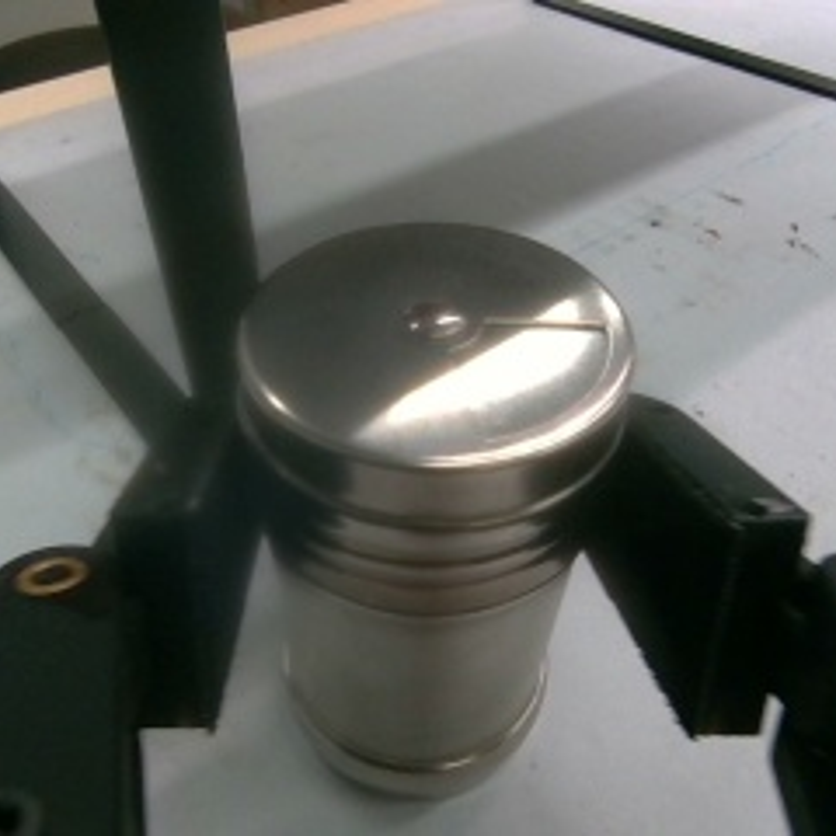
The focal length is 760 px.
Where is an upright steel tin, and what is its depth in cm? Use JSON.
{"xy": [430, 524], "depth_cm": 6.6}
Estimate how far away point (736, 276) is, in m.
0.215
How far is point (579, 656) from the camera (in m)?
0.135
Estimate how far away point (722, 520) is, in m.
0.069
